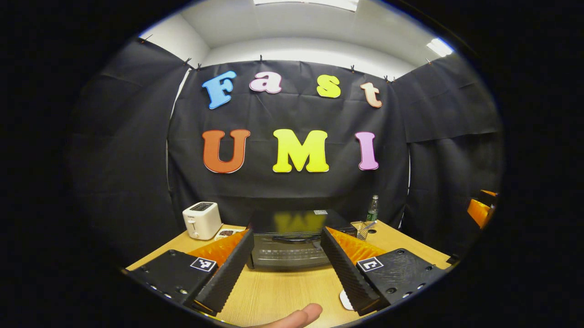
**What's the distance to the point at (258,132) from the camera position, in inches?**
About 32.2 inches.

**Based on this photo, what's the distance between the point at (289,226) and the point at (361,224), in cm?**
approx 41.1 centimetres

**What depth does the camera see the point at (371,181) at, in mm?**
Somewhere near 827 millimetres.

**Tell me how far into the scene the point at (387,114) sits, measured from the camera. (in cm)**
83.5 centimetres.

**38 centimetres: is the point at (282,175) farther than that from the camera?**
Yes

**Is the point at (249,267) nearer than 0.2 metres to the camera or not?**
No

